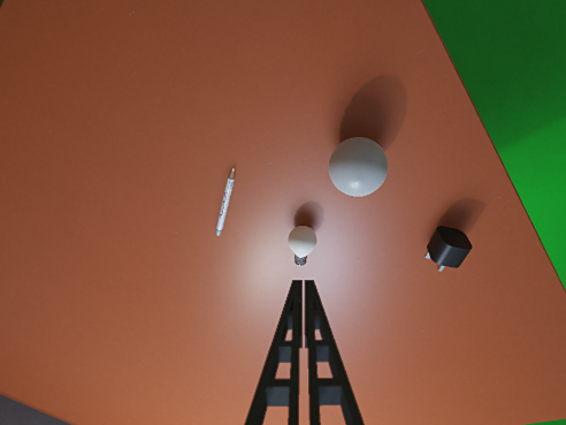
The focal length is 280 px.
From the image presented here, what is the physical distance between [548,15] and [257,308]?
1.12 m

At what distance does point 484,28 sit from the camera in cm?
78.6

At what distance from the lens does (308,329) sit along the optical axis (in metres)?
0.12

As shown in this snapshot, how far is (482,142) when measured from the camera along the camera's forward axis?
0.27m

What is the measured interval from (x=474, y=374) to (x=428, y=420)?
0.22 meters

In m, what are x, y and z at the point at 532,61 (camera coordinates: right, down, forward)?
(0.788, -0.474, 0.806)

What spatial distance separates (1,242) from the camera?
0.50 meters

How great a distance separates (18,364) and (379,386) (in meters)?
0.88

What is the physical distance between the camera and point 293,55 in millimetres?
259

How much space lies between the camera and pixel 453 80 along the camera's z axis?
0.798ft

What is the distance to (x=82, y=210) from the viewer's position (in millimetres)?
428

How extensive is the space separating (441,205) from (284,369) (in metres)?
0.47

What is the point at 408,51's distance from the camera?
238 mm

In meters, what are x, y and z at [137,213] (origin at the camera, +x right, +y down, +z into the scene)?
(-0.196, 0.001, 0.413)
